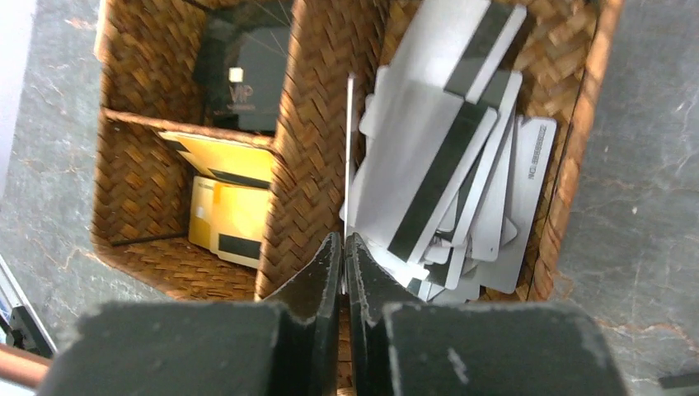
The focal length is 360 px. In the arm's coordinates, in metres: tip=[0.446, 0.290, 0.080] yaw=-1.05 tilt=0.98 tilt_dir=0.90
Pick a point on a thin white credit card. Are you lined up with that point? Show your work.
Thin white credit card: pixel (496, 274)
Going straight down, the gripper lands at: (386, 229)
Gap right in the picture: about 0.054 m
Gap up in the picture: about -0.021 m
Picture right, in the arm's axes = (cos(yaw), sin(yaw)) = (cos(-1.05), sin(-1.05)) = (0.498, -0.867)
Picture up, in the arm's axes = (-sin(yaw), cos(yaw)) = (0.867, 0.498)
Move = gap right * picture right + gap up * picture up = 0.054 * (0.498, -0.867) + (-0.021) * (0.867, 0.498) = (0.009, -0.057) m
Target = tip + move = (0.446, 0.290) + (0.009, -0.057) = (0.455, 0.233) m
Length of the move = sqrt(0.009^2 + (-0.057)^2) = 0.058 m
Lined up (within 0.02 m)? 0.058 >= 0.02, so no
